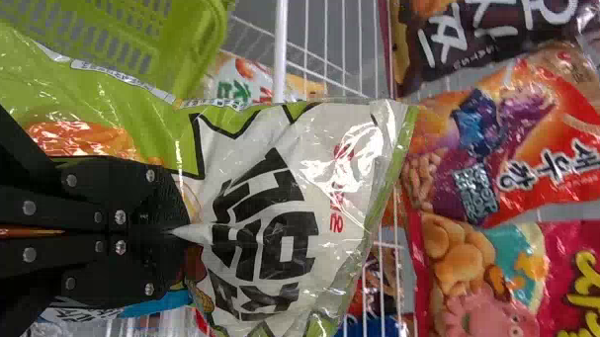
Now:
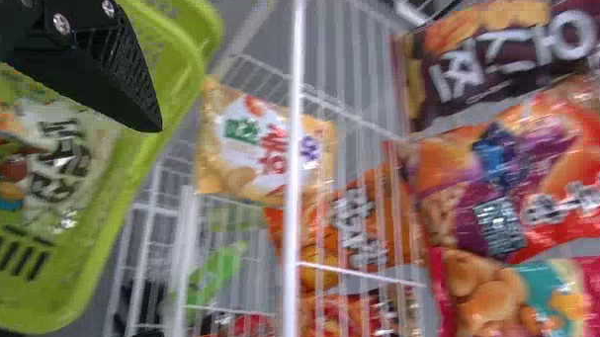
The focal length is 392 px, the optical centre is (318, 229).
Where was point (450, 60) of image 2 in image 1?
[437, 24]
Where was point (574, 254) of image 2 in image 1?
[541, 219]
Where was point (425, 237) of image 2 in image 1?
[405, 202]
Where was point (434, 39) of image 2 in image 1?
[423, 0]
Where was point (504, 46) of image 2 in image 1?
[487, 11]
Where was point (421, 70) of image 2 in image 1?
[406, 35]
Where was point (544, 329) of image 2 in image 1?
[507, 288]
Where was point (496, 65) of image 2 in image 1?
[480, 30]
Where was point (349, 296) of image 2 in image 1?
hidden
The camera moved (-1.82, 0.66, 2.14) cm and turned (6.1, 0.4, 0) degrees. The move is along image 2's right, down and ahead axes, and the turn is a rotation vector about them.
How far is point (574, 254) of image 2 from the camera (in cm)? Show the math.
In image 1: (541, 219)
Lens distortion: small
Corrected for the turn = (541, 219) rotated by (-6.1, -0.4, 0) degrees = (538, 261)
Parallax in x = 538 − 574 = -36 px
Pixels from centre = 538 − 318 = 220 px
Depth = (focal length × move right − pixels from centre × move ahead) ÷ parallax = (392 × (-1.82) − 220 × 2.14) ÷ (-36) = (-713.44 − 470.8) ÷ (-36) = -1184.24 ÷ (-36) = 32.9 cm
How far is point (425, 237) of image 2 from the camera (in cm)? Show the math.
In image 1: (405, 202)
Lens distortion: small
Corrected for the turn = (405, 202) rotated by (-6.1, -0.4, 0) degrees = (402, 244)
Parallax in x = 402 − 425 = -23 px
Pixels from centre = 402 − 318 = 84 px
Depth = (focal length × move right − pixels from centre × move ahead) ÷ parallax = (392 × (-1.82) − 84 × 2.14) ÷ (-23) = (-713.44 − 179.76) ÷ (-23) = -893.2 ÷ (-23) = 38.8 cm
